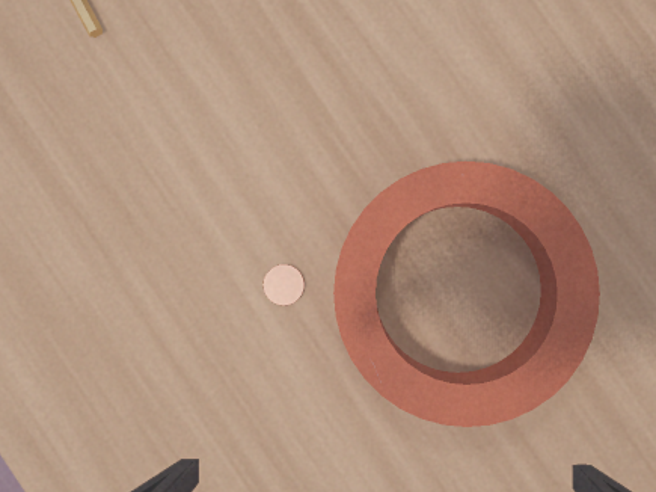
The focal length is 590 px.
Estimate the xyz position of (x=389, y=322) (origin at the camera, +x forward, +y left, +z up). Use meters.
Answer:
(0.270, -0.029, -0.035)

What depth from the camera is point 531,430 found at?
265mm

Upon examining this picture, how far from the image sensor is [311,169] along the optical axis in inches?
10.74

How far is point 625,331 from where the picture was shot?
0.859ft

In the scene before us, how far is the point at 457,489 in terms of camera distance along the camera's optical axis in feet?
0.88

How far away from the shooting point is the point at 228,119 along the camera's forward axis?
0.28 meters

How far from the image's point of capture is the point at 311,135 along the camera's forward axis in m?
0.27

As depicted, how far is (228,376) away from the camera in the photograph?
27.5cm

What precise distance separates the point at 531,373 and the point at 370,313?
0.07 meters

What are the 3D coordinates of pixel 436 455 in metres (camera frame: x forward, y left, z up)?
(0.268, -0.050, -0.096)

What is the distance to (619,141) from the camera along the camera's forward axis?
262 millimetres

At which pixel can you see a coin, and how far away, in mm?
(284, 284), 271 mm

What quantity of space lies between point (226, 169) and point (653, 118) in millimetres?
198

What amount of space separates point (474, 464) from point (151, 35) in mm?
248

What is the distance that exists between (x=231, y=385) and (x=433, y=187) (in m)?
0.13
